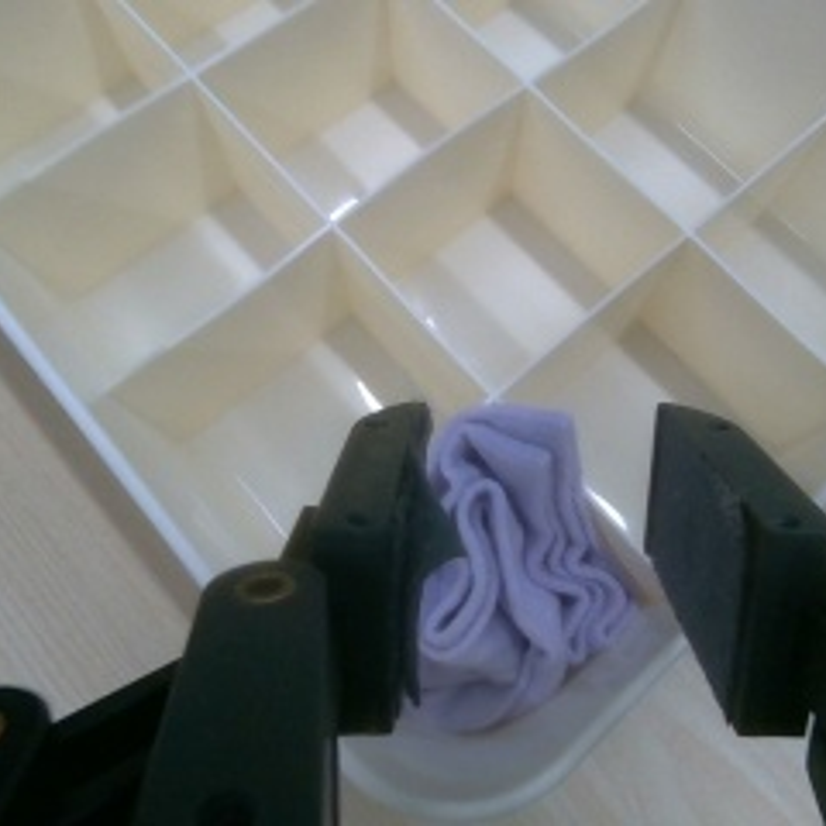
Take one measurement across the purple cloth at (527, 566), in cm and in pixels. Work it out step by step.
Physical size ≈ 6.1 cm
Edge pixels: (523, 709), (532, 410)
Apparent size = √((532 - 523)² + (709 - 410)²) = 299 px
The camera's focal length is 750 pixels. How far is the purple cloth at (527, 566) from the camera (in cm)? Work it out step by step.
Depth = focal length × physical size / apparent size = 750 × 6.1 / 299 = 15.3 cm
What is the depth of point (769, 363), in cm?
18.9
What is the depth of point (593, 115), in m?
0.233
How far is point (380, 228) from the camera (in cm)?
19.1
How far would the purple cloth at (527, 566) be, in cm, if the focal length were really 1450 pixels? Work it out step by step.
Depth = focal length × physical size / apparent size = 1450 × 6.1 / 299 = 29.6 cm
